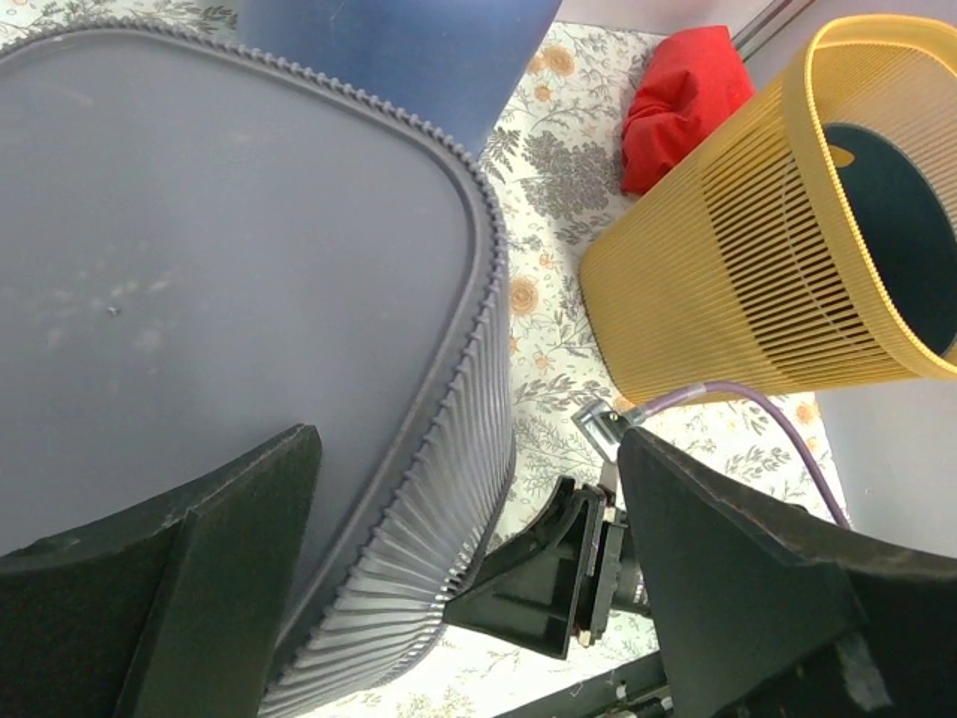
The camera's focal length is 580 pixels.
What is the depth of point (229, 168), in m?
0.17
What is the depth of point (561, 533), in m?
0.36
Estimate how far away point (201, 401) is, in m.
0.15
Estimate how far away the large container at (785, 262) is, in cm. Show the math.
Real size ≈ 21.8 cm
Opposite edges: (764, 91), (783, 392)
Size in the image = √((783 - 764)² + (392 - 91)²) = 302 px
Depth = focal length × real size / size in the image = 580 × 21.8 / 302 = 41.9 cm
